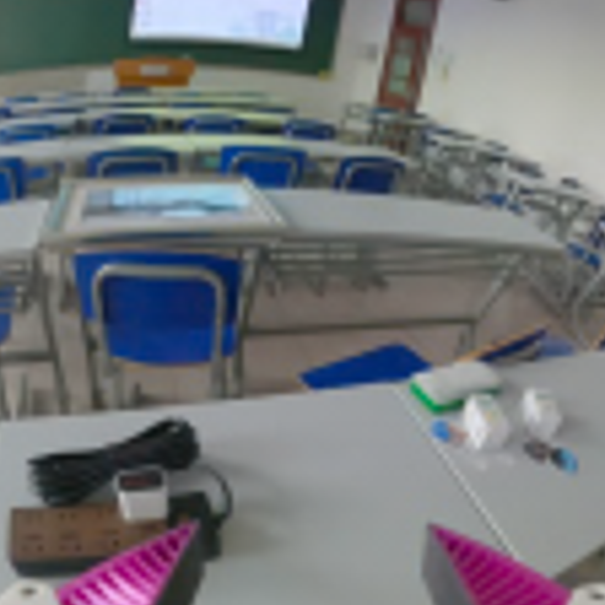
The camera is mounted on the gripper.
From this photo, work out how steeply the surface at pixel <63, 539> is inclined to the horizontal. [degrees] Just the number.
3
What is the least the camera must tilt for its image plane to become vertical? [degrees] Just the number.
29
